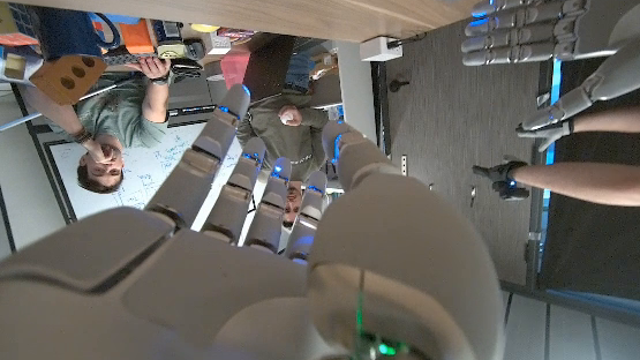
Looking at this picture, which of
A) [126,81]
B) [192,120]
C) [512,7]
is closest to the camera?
[512,7]

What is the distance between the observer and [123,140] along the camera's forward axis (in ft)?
4.291

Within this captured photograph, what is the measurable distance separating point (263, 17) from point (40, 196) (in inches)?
76.18

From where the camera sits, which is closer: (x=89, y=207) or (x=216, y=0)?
(x=216, y=0)

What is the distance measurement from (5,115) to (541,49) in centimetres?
191.4

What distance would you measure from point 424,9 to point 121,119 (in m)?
1.411

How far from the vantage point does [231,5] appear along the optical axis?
38.8 centimetres

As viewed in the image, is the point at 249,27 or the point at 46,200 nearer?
the point at 249,27

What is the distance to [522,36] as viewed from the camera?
31.4cm

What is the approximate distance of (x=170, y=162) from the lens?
1741mm

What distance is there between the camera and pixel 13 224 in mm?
1407

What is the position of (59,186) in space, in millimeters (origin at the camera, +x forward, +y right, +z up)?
(1354, -1451, -33)

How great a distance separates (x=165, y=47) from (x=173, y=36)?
3.4cm

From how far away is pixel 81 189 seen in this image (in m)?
1.416

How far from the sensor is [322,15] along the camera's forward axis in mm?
509

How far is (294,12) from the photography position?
46.4 centimetres

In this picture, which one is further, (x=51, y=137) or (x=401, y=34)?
(x=51, y=137)

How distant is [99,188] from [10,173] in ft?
1.934

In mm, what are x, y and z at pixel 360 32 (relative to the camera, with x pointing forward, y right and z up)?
(685, 104, 355)

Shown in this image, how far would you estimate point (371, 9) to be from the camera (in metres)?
0.531

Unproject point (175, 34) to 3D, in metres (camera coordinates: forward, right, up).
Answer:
(0.522, -0.299, 0.278)

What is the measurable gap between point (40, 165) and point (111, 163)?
651 mm

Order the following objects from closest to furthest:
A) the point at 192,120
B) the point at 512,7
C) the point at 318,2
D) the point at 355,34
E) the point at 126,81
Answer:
the point at 512,7
the point at 318,2
the point at 355,34
the point at 126,81
the point at 192,120
